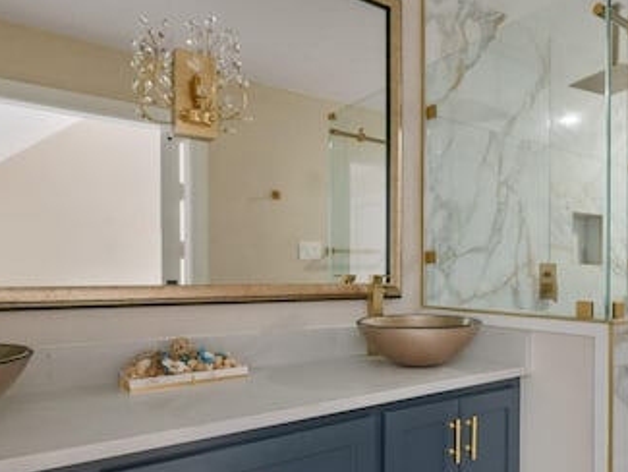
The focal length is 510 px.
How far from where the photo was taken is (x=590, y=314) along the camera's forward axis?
140 cm

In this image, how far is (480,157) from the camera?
2098mm

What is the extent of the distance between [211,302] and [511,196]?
1.24 m

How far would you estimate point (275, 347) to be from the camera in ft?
5.76

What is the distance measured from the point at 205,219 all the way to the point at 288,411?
76cm

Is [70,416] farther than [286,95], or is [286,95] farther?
[286,95]

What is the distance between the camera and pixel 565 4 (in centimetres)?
165

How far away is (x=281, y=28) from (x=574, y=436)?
1.68 meters

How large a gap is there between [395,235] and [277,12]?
92cm

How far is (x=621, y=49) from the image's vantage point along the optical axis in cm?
147

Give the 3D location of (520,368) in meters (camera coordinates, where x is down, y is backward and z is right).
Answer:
(0.44, -1.57, 0.69)

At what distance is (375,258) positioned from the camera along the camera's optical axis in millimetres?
2031

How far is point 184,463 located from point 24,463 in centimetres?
27

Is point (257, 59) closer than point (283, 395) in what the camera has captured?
No

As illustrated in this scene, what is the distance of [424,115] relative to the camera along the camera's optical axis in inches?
84.7

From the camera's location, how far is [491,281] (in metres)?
1.94

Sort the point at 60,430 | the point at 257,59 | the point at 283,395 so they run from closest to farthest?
the point at 60,430 < the point at 283,395 < the point at 257,59

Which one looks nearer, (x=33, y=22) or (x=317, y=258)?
(x=33, y=22)

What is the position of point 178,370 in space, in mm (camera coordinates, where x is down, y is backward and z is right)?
(372, -1486, -352)

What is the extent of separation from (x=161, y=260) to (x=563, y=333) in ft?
4.14

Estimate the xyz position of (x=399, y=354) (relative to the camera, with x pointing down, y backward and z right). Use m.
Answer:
(0.38, -1.60, 0.28)

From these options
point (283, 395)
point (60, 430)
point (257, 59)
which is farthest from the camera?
point (257, 59)

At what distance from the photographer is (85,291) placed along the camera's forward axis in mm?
1567
